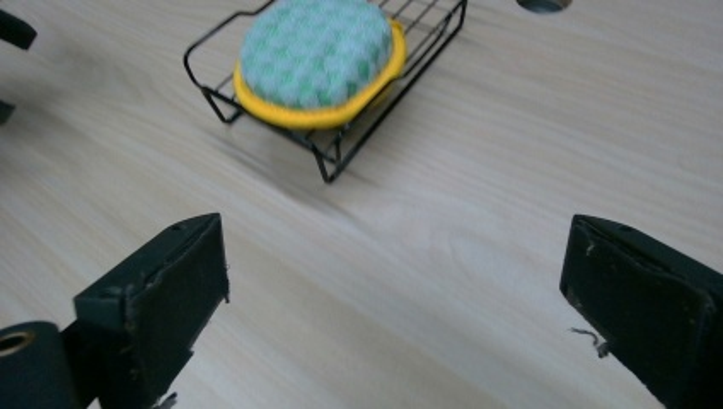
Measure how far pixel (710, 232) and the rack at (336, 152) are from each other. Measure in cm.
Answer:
23.4 cm.
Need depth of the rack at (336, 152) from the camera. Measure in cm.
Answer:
25.8 cm.
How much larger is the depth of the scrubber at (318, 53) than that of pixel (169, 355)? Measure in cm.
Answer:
16.5 cm.
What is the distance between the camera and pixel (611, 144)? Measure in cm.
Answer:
25.5 cm.
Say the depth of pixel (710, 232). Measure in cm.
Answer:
21.9 cm.
